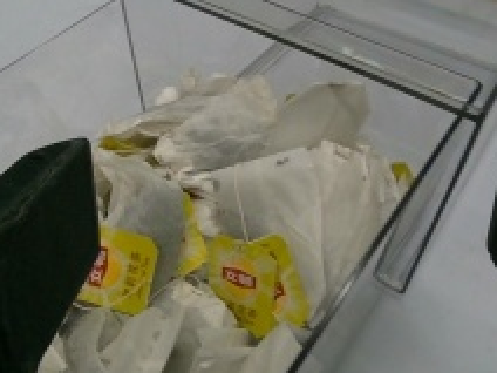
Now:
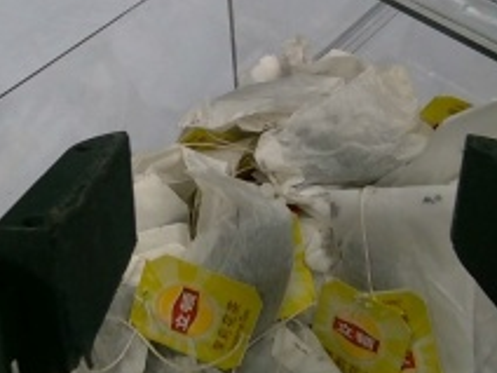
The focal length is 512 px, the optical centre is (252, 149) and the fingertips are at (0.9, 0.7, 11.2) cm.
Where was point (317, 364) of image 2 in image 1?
[208, 300]
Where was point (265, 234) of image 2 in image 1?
[157, 198]
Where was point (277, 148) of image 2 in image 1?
[171, 146]
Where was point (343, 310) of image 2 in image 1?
[227, 259]
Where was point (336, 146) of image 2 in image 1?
[216, 140]
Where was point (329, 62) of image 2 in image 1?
[213, 83]
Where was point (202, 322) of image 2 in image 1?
[112, 274]
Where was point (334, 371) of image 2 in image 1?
[221, 305]
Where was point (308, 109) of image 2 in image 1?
[195, 116]
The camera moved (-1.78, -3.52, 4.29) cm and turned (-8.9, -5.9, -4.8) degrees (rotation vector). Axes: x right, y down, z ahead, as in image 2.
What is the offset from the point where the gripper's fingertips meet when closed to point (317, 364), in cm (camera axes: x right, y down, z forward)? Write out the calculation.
Same point in image 1: (208, 300)
Lens distortion: small
Corrected for the turn = (208, 300) rotated by (8.9, 5.9, 4.8) degrees = (253, 214)
Shift in y = 214 - 364 = -150 px
Pixels from centre = 214 - 149 = 65 px
Depth = (focal length * move down - pixels from centre * move ahead) / shift = (512 * (-3.52) - 65 * 4.29) / (-150) = (-1802.24 - 278.85) / (-150) = -2081.09 / (-150) = 13.9 cm
Right of the camera = (x - centre x) * depth / focal length = (317 - 252) * 13.9 / 512 = 1.8 cm
Down from the camera = (y - centre y) * depth / focal length = (364 - 149) * 13.9 / 512 = 5.8 cm
From the fingertips = (right, down, depth) - fingertips = (1.8, 5.8, 13.9) - (0.9, 0.7, 11.2) = (0.9, 5.1, 2.7) cm
Between the fingers? no
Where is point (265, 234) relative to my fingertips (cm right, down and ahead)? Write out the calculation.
Same point in image 1: (157, 198)
Lens distortion: small
Corrected for the turn = (157, 198) rotated by (8.9, 5.9, 4.8) degrees = (210, 112)
Shift in y = 112 - 234 = -122 px
Pixels from centre = 112 - 149 = -37 px
Depth = (focal length * move down - pixels from centre * move ahead) / shift = (512 * (-3.52) - (-37) * 4.29) / (-122) = (-1802.24 - (-158.73)) / (-122) = -1643.51 / (-122) = 13.5 cm
Right of the camera = (x - centre x) * depth / focal length = (265 - 252) * 13.5 / 512 = 0.3 cm
Down from the camera = (y - centre y) * depth / focal length = (234 - 149) * 13.5 / 512 = 2.2 cm
From the fingertips = (right, down, depth) - fingertips = (0.3, 2.2, 13.5) - (0.9, 0.7, 11.2) = (-0.6, 1.5, 2.3) cm
Between the fingers? no
